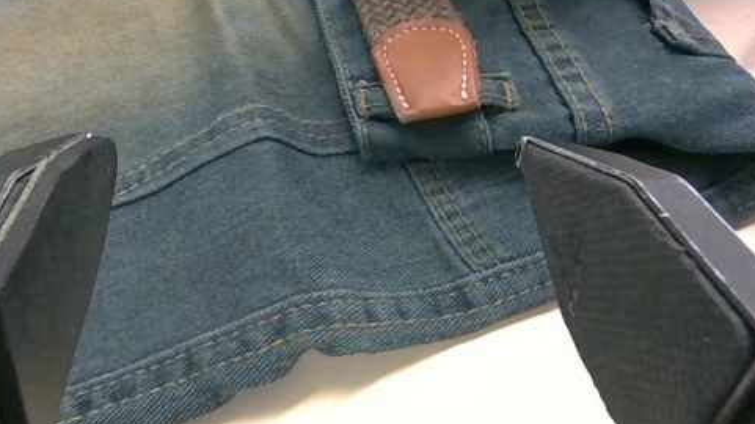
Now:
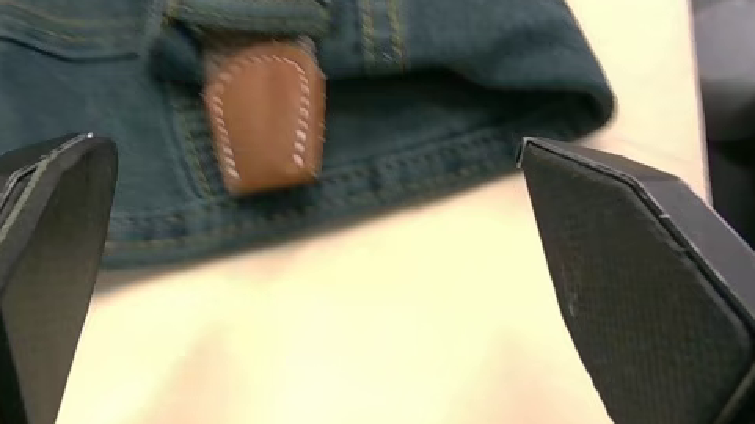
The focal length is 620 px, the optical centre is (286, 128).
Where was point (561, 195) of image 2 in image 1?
on the gripper
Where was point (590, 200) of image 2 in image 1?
on the gripper
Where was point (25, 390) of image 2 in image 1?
on the gripper
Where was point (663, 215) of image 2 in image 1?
on the gripper
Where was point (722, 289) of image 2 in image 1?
on the gripper
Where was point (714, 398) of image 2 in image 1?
on the gripper
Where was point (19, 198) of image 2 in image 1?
on the gripper
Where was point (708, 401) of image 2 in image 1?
on the gripper
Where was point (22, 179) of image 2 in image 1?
on the gripper
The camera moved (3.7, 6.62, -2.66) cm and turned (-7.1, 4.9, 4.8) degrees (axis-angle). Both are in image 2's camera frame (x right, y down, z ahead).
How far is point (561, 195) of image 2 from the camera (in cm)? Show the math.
Same point in image 1: it moves with the camera, so can't triangulate
Depth ≈ 8.9 cm
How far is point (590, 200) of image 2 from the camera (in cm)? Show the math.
Same point in image 1: it moves with the camera, so can't triangulate
Depth ≈ 8.0 cm
